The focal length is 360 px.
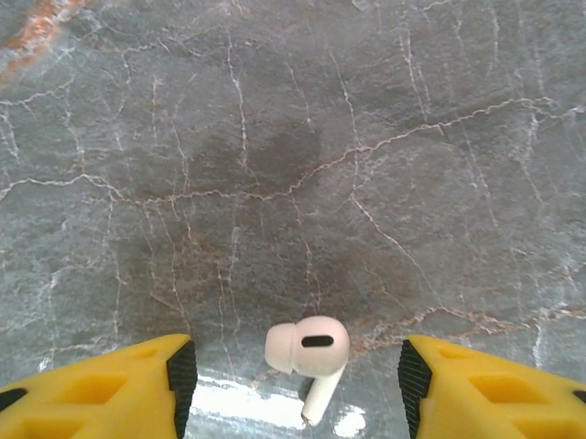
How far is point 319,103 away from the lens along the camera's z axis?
0.093 m

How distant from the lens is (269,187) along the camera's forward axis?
0.095m

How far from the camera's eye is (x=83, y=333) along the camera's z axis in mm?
96

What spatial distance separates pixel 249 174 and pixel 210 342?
0.048 metres

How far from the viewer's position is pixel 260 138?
0.093 metres

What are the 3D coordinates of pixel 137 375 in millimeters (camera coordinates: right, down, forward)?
(-30, 31, 68)

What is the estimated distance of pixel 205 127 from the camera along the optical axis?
0.091 m

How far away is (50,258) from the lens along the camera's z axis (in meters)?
0.093

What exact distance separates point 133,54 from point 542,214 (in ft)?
0.391

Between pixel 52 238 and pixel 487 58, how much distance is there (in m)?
0.124

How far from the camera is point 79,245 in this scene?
0.304 ft

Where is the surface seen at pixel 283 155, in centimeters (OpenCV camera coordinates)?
(-0.3, -1.6, 9.4)

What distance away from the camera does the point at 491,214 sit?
10.2 cm

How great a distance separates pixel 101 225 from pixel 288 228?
0.160 ft

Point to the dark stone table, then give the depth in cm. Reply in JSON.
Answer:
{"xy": [275, 137], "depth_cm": 9.3}
